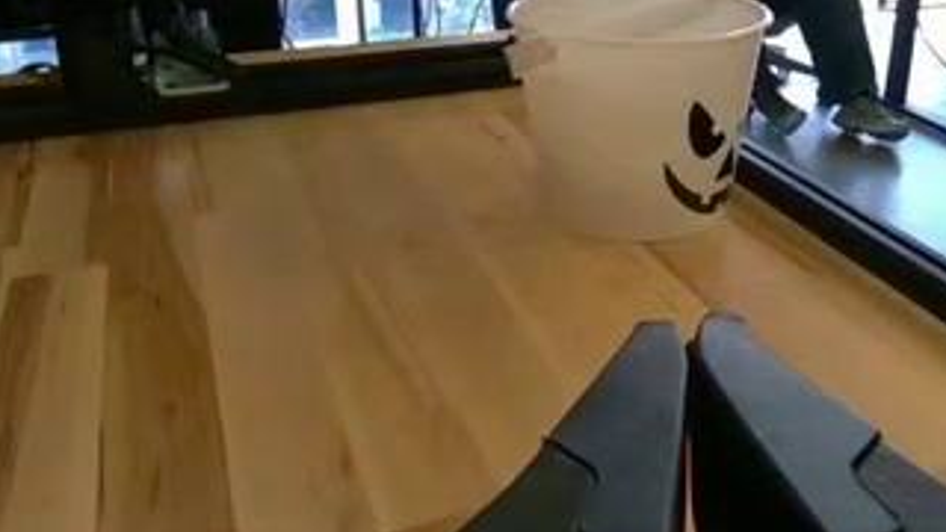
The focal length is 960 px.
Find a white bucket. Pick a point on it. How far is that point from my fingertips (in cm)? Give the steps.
Where the fingertips would meet: pixel (697, 359), depth ≈ 10.9 cm
White bucket: pixel (634, 51), depth ≈ 47.7 cm
Ahead = object depth - fingertip depth = 47.7 - 10.9 = 36.8 cm
Right of the fingertips ≈ 0.4 cm
Down from the fingertips ≈ -9.0 cm
Distance = √(ahead² + right² + down²) = √(36.8² + 0.4² + (-9.0)²) = 37.9 cm
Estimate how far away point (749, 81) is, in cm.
52.3
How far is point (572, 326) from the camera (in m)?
0.446
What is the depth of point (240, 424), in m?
0.375
